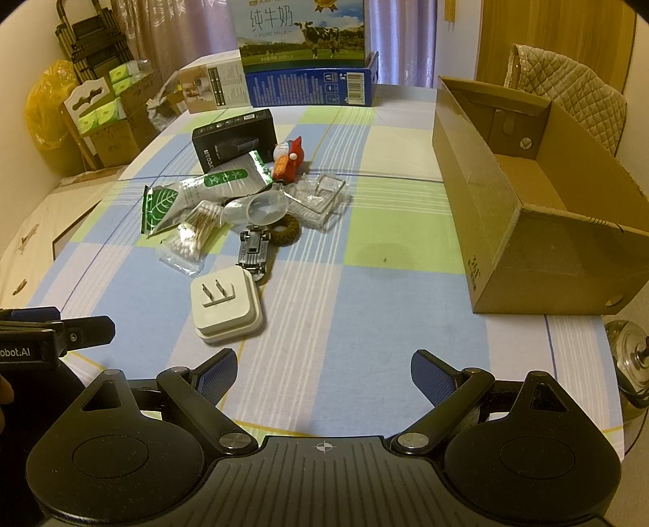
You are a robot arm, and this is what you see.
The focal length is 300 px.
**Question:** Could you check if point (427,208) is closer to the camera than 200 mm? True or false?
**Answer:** False.

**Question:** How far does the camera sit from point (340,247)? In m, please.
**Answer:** 0.336

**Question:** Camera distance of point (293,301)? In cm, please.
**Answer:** 29.6

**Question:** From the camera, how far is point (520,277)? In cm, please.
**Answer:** 21.8

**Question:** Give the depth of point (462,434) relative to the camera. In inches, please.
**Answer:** 2.2

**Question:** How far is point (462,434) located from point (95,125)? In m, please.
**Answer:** 1.497

